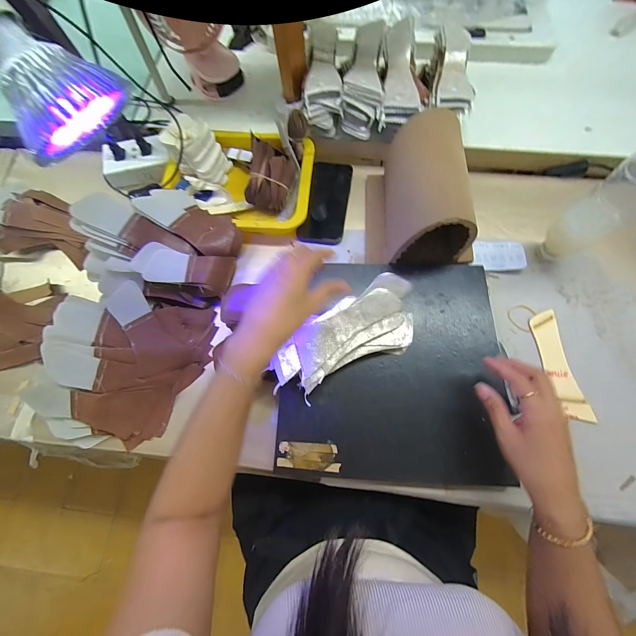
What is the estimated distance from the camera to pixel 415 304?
43.5 centimetres

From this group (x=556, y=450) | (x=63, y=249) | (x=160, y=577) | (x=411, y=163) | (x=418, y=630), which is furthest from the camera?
(x=63, y=249)

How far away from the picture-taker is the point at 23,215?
48.1 centimetres

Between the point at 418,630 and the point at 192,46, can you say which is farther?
the point at 192,46

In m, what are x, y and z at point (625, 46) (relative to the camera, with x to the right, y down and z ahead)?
(0.593, -0.523, 0.560)

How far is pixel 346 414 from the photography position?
15.69 inches

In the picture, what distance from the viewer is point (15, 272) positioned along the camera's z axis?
514mm

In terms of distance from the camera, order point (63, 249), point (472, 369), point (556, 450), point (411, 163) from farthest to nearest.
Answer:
point (63, 249) > point (411, 163) > point (472, 369) > point (556, 450)

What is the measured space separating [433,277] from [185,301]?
386 mm

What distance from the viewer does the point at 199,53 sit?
527 mm

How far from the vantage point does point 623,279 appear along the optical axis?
1.515 ft

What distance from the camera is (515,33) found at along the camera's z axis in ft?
1.768

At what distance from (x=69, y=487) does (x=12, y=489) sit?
0.176 metres

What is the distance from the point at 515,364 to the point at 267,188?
0.430m

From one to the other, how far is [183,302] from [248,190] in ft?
0.687

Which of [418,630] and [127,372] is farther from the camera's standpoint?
[127,372]

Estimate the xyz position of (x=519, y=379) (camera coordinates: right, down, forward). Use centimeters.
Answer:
(21.4, 6.5, 30.8)

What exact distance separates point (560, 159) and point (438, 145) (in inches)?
10.42

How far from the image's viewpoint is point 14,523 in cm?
101.8

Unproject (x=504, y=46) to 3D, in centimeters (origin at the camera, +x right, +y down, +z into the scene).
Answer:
(34.0, -49.6, 53.1)

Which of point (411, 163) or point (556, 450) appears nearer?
point (556, 450)

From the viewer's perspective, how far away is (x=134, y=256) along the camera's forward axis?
416 mm
